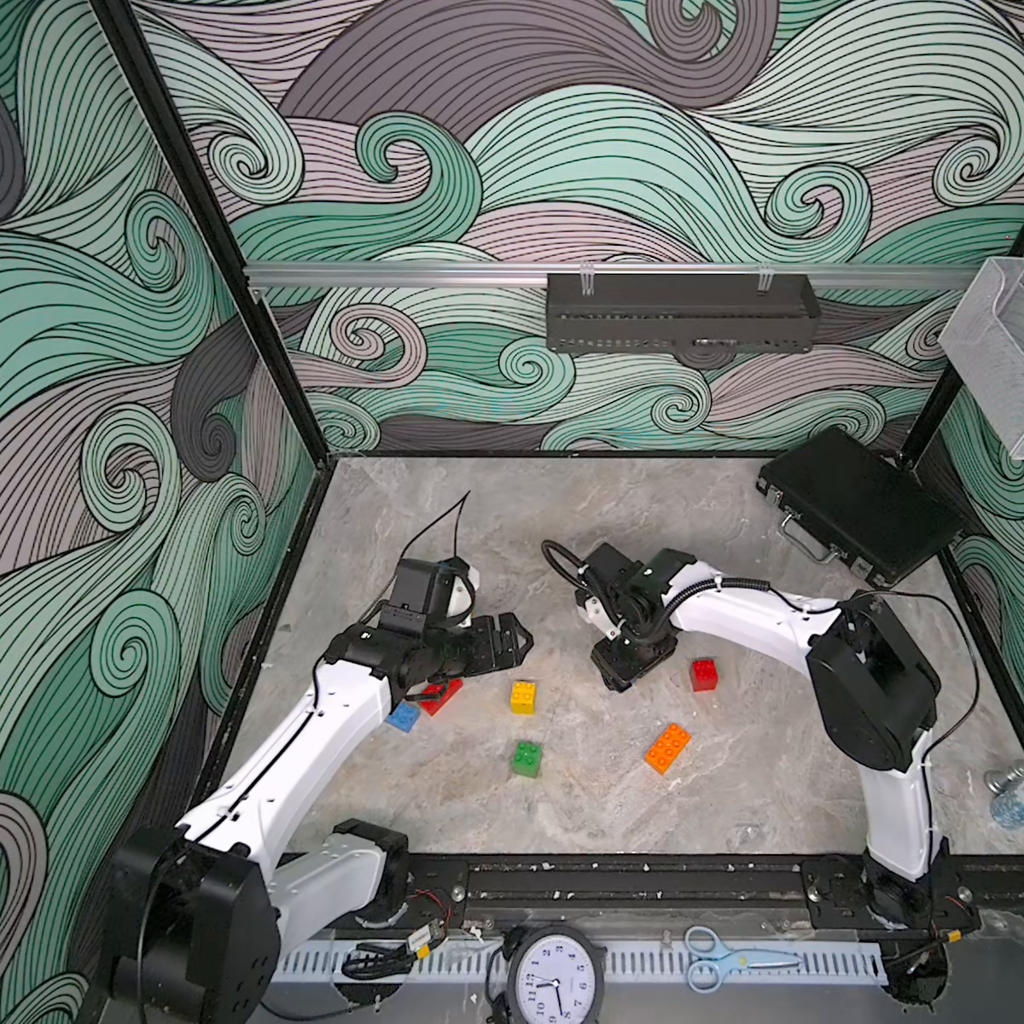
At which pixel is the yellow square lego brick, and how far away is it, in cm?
(524, 695), 88.0 cm
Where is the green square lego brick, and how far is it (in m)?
(526, 757), 0.822 m
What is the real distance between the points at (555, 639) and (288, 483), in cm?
59.7
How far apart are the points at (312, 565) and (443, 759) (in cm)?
42.9
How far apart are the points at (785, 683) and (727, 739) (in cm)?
13.0
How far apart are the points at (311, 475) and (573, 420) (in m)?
0.547
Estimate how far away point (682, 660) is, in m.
0.957
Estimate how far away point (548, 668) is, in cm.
94.8
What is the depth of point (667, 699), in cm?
91.7
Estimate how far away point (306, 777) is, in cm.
46.5
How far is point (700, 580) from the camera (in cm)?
62.5
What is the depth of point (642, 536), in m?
1.105
